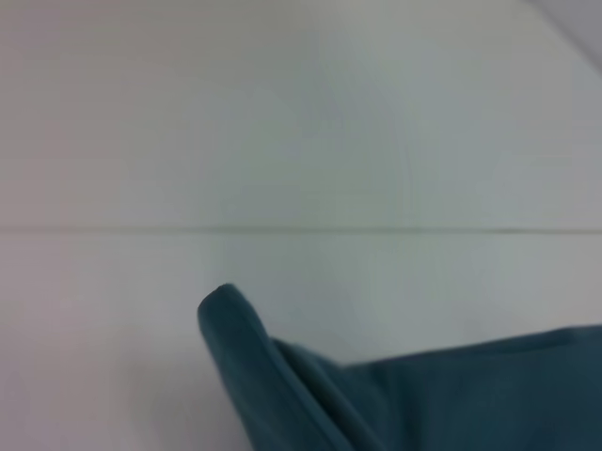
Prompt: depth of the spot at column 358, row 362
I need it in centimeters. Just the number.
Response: 34.4

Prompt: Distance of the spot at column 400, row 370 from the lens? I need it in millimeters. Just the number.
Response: 347

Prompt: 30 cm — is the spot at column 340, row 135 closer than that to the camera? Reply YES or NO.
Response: NO.

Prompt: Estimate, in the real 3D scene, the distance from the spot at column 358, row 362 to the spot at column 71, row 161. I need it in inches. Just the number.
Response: 8.7

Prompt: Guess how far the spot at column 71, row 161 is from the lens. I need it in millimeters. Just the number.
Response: 372

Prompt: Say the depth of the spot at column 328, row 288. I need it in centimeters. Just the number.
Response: 37.7

